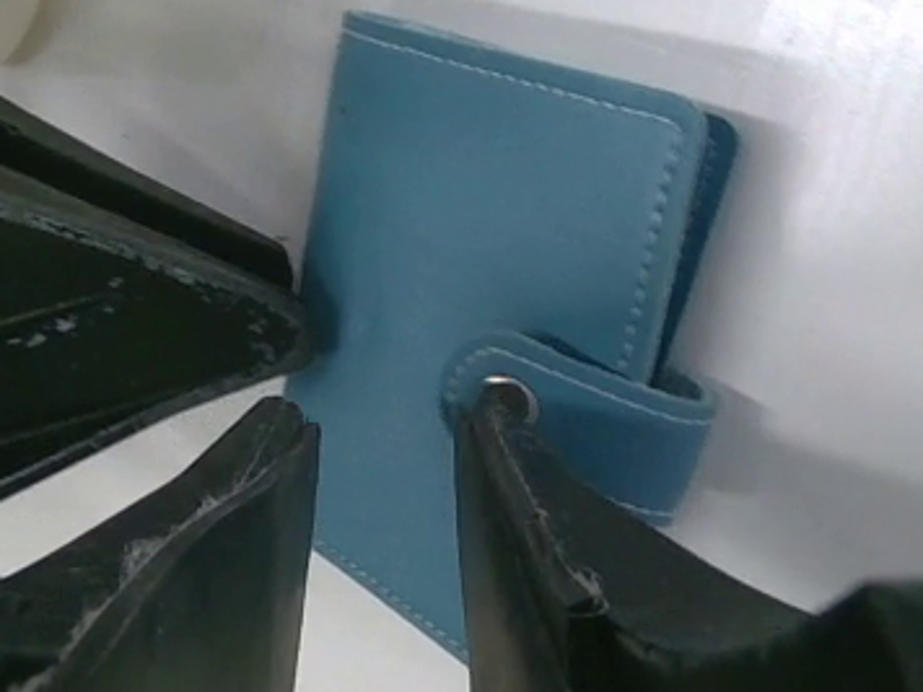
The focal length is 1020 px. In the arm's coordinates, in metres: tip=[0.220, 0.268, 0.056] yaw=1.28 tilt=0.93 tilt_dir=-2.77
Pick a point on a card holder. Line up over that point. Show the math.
Card holder: pixel (514, 221)
Where the gripper would land: (553, 356)
Offset right in the image ≈ 0.003 m
Offset up in the image ≈ 0.027 m
Image right, in the arm's axes = (cos(yaw), sin(yaw)) = (cos(1.28), sin(1.28)) = (0.287, 0.958)
Image up, in the arm's axes = (-sin(yaw), cos(yaw)) = (-0.958, 0.287)
Move = offset right * image right + offset up * image up = 0.003 * (0.287, 0.958) + 0.027 * (-0.958, 0.287) = (-0.025, 0.011) m
Target = tip + move = (0.220, 0.268) + (-0.025, 0.011) = (0.195, 0.279) m
Distance to move = sqrt((-0.025)^2 + 0.011^2) = 0.027 m
Lined up to begin with (within 0.02 m)? 0.027 >= 0.02, so no
